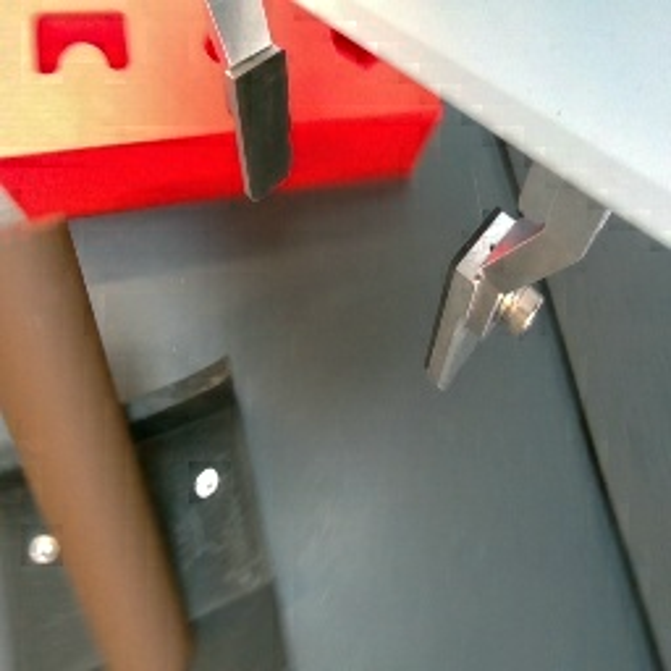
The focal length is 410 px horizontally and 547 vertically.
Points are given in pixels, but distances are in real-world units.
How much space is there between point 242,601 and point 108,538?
0.078 metres

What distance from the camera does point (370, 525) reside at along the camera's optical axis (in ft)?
0.746

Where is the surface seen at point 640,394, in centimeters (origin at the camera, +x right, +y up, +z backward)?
(18.5, -2.6, -23.9)

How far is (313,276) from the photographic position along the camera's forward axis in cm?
24.9

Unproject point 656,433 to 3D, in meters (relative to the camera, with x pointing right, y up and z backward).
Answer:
(0.191, -0.043, -0.235)

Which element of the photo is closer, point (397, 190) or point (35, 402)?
point (35, 402)

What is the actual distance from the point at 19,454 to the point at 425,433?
0.194m

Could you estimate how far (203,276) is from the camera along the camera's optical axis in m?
0.236

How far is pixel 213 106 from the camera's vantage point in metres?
0.202

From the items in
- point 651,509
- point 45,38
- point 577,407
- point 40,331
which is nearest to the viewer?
point 40,331

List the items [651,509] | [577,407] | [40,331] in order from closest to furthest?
[40,331] < [651,509] < [577,407]

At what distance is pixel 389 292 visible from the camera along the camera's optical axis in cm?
25.6

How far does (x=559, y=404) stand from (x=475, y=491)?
75mm

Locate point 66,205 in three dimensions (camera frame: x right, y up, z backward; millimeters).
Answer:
(-141, 53, -219)

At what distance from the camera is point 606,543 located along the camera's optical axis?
0.822 ft

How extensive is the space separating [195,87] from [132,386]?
12.1cm

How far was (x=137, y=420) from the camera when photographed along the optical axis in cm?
16.5

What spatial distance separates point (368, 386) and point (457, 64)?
0.585 ft

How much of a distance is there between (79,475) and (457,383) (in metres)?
0.201

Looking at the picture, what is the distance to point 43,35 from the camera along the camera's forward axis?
0.651 ft

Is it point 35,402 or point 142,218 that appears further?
point 142,218

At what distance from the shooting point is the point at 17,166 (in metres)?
0.187

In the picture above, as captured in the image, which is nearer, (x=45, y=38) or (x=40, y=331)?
(x=40, y=331)
